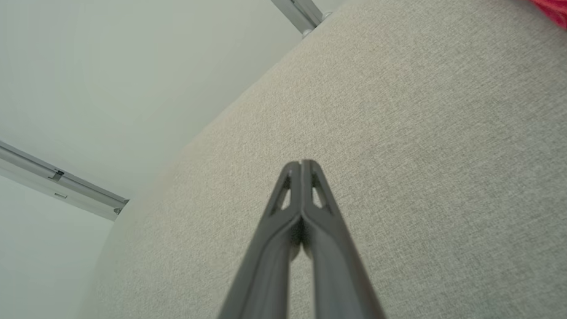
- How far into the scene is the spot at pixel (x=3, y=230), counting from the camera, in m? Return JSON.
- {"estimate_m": 0.867}
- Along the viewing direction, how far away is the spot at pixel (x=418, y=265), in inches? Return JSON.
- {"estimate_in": 7.2}
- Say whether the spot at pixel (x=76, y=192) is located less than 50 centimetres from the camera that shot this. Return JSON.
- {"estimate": false}
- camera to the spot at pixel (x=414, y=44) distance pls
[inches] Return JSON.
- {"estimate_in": 10.4}
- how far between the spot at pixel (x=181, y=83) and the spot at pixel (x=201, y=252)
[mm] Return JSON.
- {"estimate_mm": 697}
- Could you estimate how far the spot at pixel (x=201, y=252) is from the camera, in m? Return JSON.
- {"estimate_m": 0.340}
